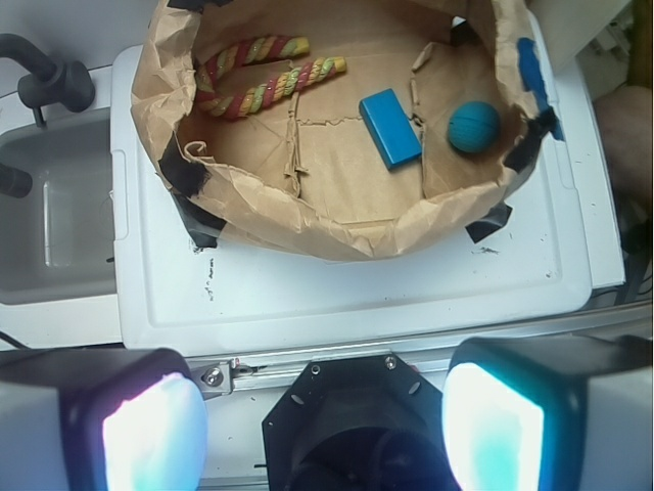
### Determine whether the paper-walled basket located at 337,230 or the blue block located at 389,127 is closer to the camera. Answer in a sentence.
Comparing the paper-walled basket located at 337,230 and the blue block located at 389,127, the smaller distance from the camera belongs to the paper-walled basket.

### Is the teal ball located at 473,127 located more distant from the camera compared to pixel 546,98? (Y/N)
Y

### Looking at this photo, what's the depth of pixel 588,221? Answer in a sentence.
The picture puts pixel 588,221 at a depth of 0.28 m.

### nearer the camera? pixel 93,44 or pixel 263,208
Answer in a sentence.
Weighing pixel 93,44 against pixel 263,208 for camera distance, the nearer is pixel 263,208.

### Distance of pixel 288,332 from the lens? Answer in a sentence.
The range from the camera to pixel 288,332 is 0.28 m.

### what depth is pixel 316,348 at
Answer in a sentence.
The z-distance from the camera to pixel 316,348 is 0.28 m.

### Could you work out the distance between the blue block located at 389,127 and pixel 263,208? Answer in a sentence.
From the blue block located at 389,127 to pixel 263,208 it is 0.16 m.

